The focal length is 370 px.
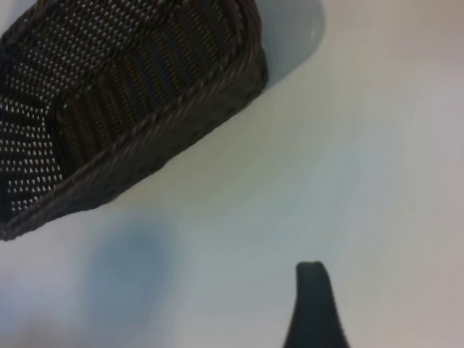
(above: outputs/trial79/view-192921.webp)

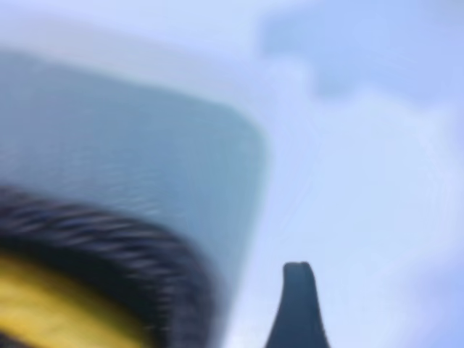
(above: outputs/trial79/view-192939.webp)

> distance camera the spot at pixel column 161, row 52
225 millimetres
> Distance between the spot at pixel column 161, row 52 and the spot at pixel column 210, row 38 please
31 millimetres
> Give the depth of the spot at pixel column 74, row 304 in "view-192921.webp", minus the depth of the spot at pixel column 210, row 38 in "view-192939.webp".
171 millimetres
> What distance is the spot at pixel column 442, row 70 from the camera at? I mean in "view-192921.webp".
296 millimetres
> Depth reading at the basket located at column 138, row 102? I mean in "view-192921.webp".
411 millimetres
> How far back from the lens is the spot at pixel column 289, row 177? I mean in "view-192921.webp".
328 millimetres
